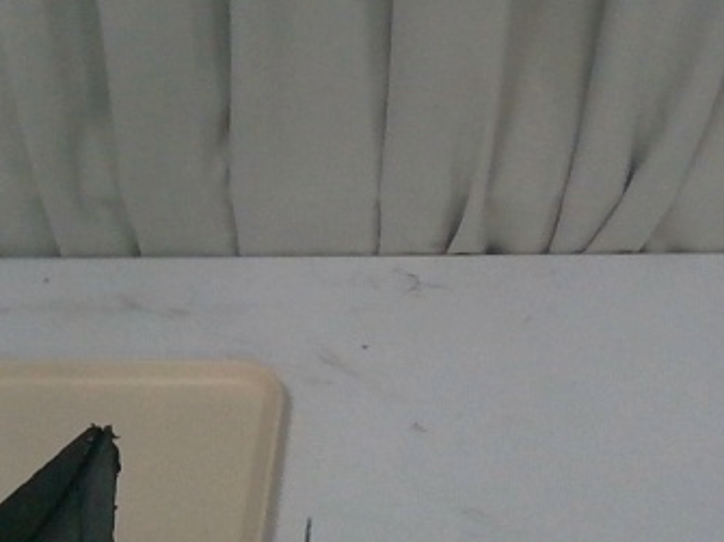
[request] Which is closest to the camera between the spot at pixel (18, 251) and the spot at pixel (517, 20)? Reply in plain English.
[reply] It's the spot at pixel (517, 20).
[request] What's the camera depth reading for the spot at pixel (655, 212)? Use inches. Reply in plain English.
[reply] That's 22.7 inches.
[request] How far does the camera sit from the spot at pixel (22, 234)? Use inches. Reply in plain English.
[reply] Close to 23.3 inches.
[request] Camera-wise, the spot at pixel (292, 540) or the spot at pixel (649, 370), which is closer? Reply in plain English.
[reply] The spot at pixel (292, 540), it seems.
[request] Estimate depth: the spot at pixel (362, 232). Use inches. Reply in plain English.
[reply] Approximately 23.4 inches.
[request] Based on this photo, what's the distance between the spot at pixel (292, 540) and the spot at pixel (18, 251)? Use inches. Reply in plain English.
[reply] Approximately 12.5 inches.
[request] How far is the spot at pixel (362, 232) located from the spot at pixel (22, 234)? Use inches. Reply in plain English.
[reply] ~9.2 inches
